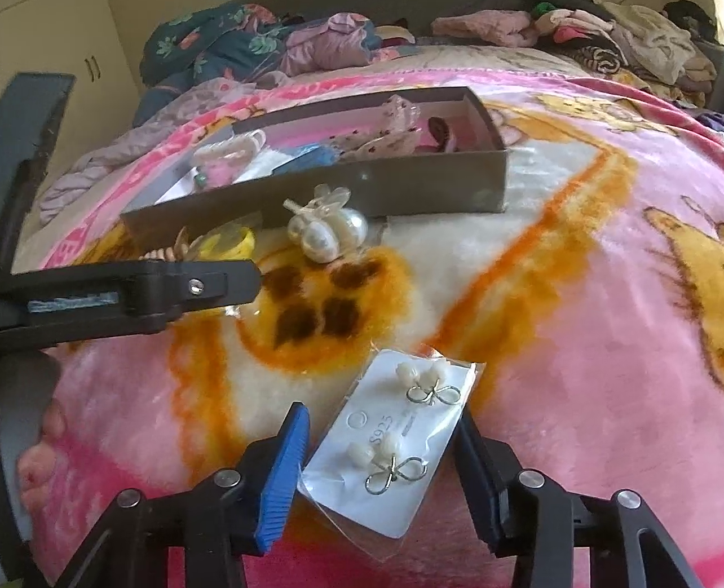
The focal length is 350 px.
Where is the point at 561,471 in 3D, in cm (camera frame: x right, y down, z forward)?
(6.6, 5.7, 8.9)

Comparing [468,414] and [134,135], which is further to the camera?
[134,135]

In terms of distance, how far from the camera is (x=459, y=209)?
200mm

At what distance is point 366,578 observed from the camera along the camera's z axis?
81 millimetres

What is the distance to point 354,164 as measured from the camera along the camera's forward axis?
0.615ft

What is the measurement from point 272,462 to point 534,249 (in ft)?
0.508

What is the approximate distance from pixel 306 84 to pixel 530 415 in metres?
0.731

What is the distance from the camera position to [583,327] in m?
0.124

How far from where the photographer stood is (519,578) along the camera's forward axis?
0.042 m

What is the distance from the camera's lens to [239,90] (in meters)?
0.827

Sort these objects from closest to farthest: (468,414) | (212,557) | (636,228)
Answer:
(212,557)
(468,414)
(636,228)

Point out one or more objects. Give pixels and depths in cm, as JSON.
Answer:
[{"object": "grey open box", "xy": [438, 187], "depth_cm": 19.2}]

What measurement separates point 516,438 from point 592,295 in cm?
7.8

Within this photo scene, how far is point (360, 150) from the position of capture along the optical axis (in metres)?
0.215

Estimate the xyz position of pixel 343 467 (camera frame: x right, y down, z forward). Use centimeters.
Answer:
(-0.6, 5.3, 9.7)

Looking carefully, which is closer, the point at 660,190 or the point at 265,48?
the point at 660,190

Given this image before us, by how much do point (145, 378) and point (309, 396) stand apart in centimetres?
9.9

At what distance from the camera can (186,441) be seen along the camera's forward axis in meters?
0.129
